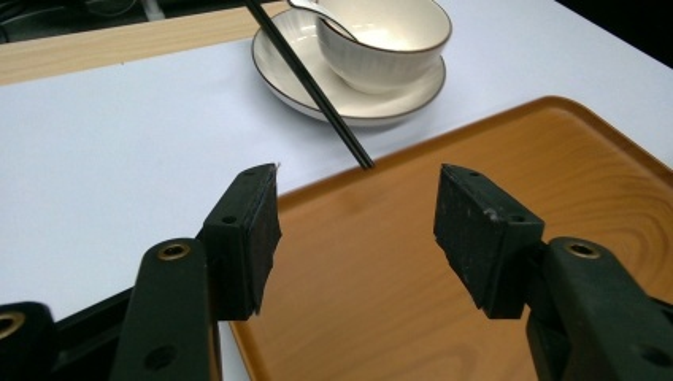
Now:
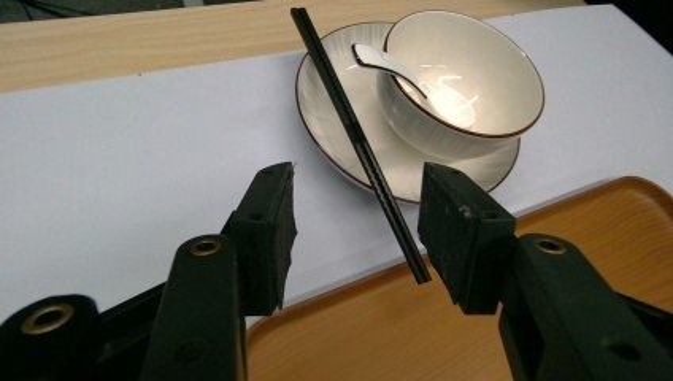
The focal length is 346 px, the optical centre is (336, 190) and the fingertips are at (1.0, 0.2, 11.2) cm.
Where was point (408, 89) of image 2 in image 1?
[338, 28]
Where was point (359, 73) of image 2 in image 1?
[308, 43]
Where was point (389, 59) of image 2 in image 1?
[320, 7]
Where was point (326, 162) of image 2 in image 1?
[287, 111]
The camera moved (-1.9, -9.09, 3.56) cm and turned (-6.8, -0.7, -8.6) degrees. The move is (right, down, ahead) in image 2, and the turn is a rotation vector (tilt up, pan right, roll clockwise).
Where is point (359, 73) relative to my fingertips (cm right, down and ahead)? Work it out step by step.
Match in image 1: (308, 43)
Lens distortion: small
With the camera's turn undone = (308, 43) rotated by (6.8, 0.7, 8.6) degrees = (337, -11)
Disparity in y = -11 - 73 = -84 px
Pixels from centre = -11 - 190 = -201 px
Depth = (focal length * move down - pixels from centre * move ahead) / disparity = (346 * (-9.09) - (-201) * 3.56) / (-84) = (-3145.14 - (-715.56)) / (-84) = -2429.58 / (-84) = 28.9 cm
Right of the camera = (x - centre x) * depth / focal length = (359 - 336) * 28.9 / 346 = 1.9 cm
Down from the camera = (y - centre y) * depth / focal length = (73 - 190) * 28.9 / 346 = -9.8 cm
Offset = (right, down, depth) - fingertips = (1.9, -9.8, 28.9) - (1.0, 0.2, 11.2) = (0.9, -10.0, 17.7) cm
Is that point where the fingertips would close? no
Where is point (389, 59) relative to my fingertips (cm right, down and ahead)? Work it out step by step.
Match in image 1: (320, 7)
Lens distortion: small
With the camera's turn undone = (320, 7) rotated by (6.8, 0.7, 8.6) degrees = (356, -49)
Disparity in y = -49 - 59 = -108 px
Pixels from centre = -49 - 190 = -239 px
Depth = (focal length * move down - pixels from centre * move ahead) / disparity = (346 * (-9.09) - (-239) * 3.56) / (-108) = (-3145.14 - (-850.84)) / (-108) = -2294.3 / (-108) = 21.2 cm
Right of the camera = (x - centre x) * depth / focal length = (389 - 336) * 21.2 / 346 = 3.2 cm
Down from the camera = (y - centre y) * depth / focal length = (59 - 190) * 21.2 / 346 = -8.0 cm
Offset = (right, down, depth) - fingertips = (3.2, -8.0, 21.2) - (1.0, 0.2, 11.2) = (2.2, -8.2, 10.0) cm
Is that point where the fingertips would close? no
